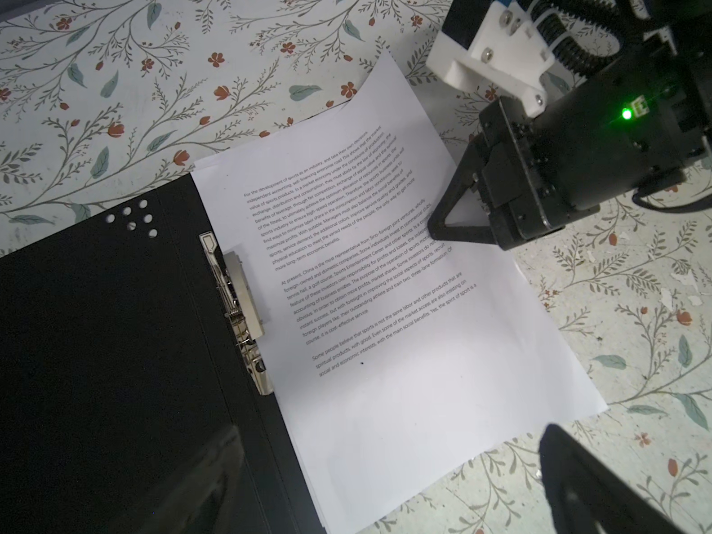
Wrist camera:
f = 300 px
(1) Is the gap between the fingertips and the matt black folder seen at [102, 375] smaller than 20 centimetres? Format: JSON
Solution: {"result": false}
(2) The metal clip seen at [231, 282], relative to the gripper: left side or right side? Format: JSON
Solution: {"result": "left"}
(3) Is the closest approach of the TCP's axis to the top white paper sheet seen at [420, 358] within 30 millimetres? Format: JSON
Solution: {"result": false}
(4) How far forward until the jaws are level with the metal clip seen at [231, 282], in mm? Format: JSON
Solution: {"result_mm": 158}
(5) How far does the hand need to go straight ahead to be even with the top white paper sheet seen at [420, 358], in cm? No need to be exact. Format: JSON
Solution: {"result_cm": 12}
